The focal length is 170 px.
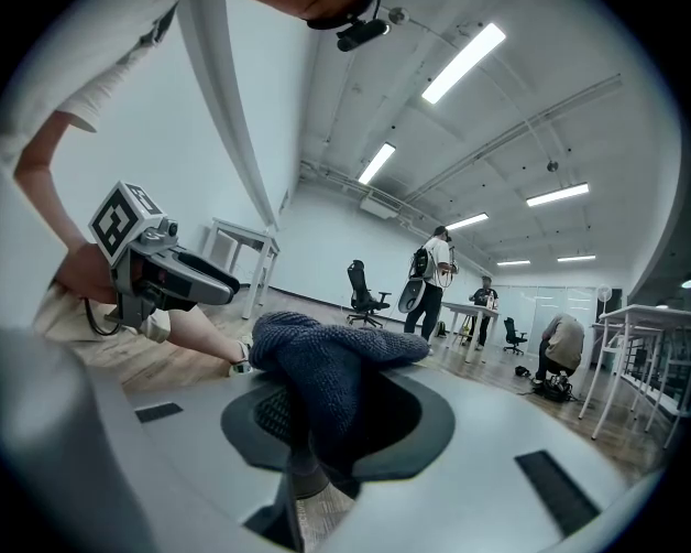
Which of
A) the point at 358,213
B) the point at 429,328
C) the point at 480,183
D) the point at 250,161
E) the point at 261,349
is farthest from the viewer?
the point at 358,213

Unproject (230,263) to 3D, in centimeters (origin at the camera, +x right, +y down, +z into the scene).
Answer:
(-151.9, -16.6, 192.6)

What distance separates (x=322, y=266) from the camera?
406.8cm

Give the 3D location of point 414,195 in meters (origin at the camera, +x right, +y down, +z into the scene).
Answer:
(1.786, -2.091, 3.873)

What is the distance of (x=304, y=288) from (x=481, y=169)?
4.663 meters

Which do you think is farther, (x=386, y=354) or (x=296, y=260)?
(x=296, y=260)

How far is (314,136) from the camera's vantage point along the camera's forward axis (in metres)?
2.654

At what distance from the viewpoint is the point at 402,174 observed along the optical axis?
10.958 feet

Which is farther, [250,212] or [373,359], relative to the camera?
[250,212]

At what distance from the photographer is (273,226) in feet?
11.249

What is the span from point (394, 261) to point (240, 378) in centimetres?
475.1

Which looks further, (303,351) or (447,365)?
(447,365)

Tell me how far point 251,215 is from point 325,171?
2.314m

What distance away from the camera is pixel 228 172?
4.072 ft

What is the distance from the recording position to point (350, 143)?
2.798 metres

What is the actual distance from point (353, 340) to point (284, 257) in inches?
159.90

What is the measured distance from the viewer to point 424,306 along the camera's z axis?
2054mm

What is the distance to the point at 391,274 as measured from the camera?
4.527 m

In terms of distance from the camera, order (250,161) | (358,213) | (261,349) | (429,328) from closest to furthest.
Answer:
(261,349) < (250,161) < (429,328) < (358,213)

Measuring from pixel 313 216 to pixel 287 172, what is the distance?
1408 mm

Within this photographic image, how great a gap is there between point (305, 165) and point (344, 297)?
3.378 m

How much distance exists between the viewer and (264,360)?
76 millimetres

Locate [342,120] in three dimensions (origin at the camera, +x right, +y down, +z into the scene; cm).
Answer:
(-3.6, -276.1, 229.1)
